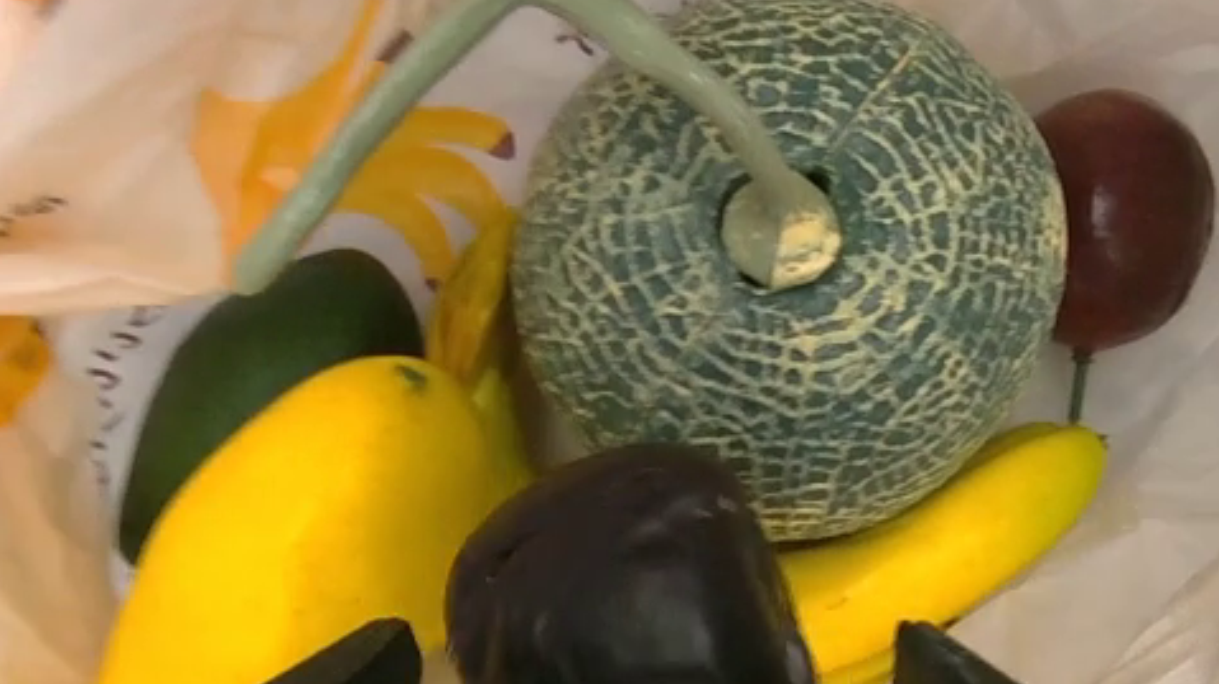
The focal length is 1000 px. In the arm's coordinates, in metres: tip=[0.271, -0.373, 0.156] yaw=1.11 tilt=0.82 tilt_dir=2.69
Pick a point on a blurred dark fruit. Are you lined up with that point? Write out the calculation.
Blurred dark fruit: pixel (627, 608)
Where the gripper would land, going straight down: (651, 639)
Gap right in the picture ≈ -0.001 m
Gap up in the picture ≈ 0.009 m
Picture right, in the arm's axes = (cos(yaw), sin(yaw)) = (cos(1.11), sin(1.11)) = (0.445, 0.896)
Picture up, in the arm's axes = (-sin(yaw), cos(yaw)) = (-0.896, 0.445)
Move = gap right × picture right + gap up × picture up = -0.001 × (0.445, 0.896) + 0.009 × (-0.896, 0.445) = (-0.009, 0.003) m
Goal = tip + move = (0.271, -0.373) + (-0.009, 0.003) = (0.262, -0.370) m
Distance to move = √((-0.009)² + 0.003²) = 0.009 m
Lined up (within 0.02 m)? 0.009 < 0.02, so yes
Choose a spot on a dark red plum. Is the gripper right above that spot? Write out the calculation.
Dark red plum: pixel (1128, 214)
Where the gripper would land, going straight down: (651, 639)
Gap right in the picture ≈ 0.108 m
Gap up in the picture ≈ 0.085 m
Picture right, in the arm's axes = (cos(yaw), sin(yaw)) = (cos(1.11), sin(1.11)) = (0.445, 0.896)
Picture up, in the arm's axes = (-sin(yaw), cos(yaw)) = (-0.896, 0.445)
Move = gap right × picture right + gap up × picture up = 0.108 × (0.445, 0.896) + 0.085 × (-0.896, 0.445) = (-0.028, 0.135) m
Goal = tip + move = (0.271, -0.373) + (-0.028, 0.135) = (0.243, -0.238) m
Distance to move = √((-0.028)² + 0.135²) = 0.138 m
Lined up (within 0.02 m)? 0.138 ≥ 0.02, so no
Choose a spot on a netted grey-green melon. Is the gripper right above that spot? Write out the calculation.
Netted grey-green melon: pixel (787, 253)
Where the gripper would land, going straight down: (651, 639)
Gap right in the picture ≈ 0.022 m
Gap up in the picture ≈ 0.063 m
Picture right, in the arm's axes = (cos(yaw), sin(yaw)) = (cos(1.11), sin(1.11)) = (0.445, 0.896)
Picture up, in the arm's axes = (-sin(yaw), cos(yaw)) = (-0.896, 0.445)
Move = gap right × picture right + gap up × picture up = 0.022 × (0.445, 0.896) + 0.063 × (-0.896, 0.445) = (-0.047, 0.048) m
Goal = tip + move = (0.271, -0.373) + (-0.047, 0.048) = (0.224, -0.325) m
Distance to move = √((-0.047)² + 0.048²) = 0.067 m
Lined up (within 0.02 m)? 0.067 ≥ 0.02, so no
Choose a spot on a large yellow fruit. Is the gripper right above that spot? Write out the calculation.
Large yellow fruit: pixel (296, 532)
Where the gripper would land, going straight down: (651, 639)
Gap right in the picture ≈ -0.067 m
Gap up in the picture ≈ 0.012 m
Picture right, in the arm's axes = (cos(yaw), sin(yaw)) = (cos(1.11), sin(1.11)) = (0.445, 0.896)
Picture up, in the arm's axes = (-sin(yaw), cos(yaw)) = (-0.896, 0.445)
Move = gap right × picture right + gap up × picture up = -0.067 × (0.445, 0.896) + 0.012 × (-0.896, 0.445) = (-0.041, -0.055) m
Goal = tip + move = (0.271, -0.373) + (-0.041, -0.055) = (0.230, -0.428) m
Distance to move = √((-0.041)² + (-0.055)²) = 0.069 m
Lined up (within 0.02 m)? 0.069 ≥ 0.02, so no
